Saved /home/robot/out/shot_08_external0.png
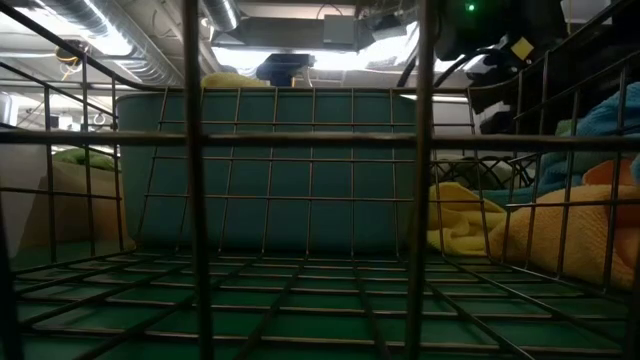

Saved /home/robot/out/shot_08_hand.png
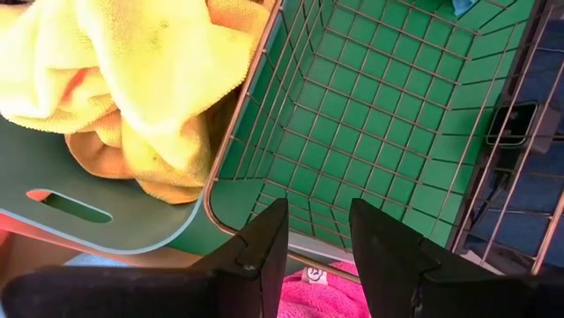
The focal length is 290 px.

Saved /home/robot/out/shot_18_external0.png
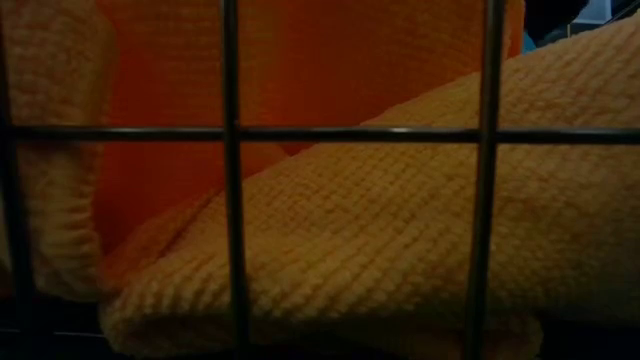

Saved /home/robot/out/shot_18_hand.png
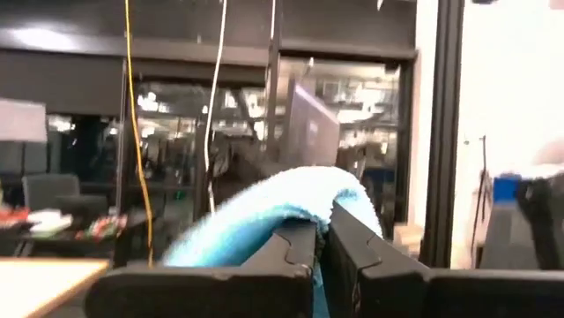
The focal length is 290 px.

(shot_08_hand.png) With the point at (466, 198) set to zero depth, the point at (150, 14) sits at -13.7 centimeters.
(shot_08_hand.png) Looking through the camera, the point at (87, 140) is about 25.8 centimeters away.
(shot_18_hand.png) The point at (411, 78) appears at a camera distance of 334.8 centimeters.
